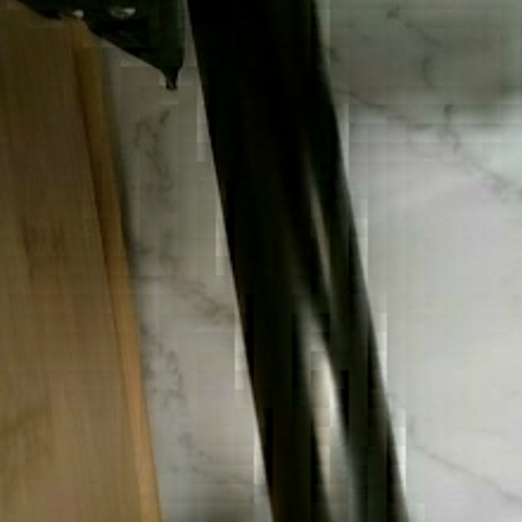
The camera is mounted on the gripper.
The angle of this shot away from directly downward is 5 degrees.
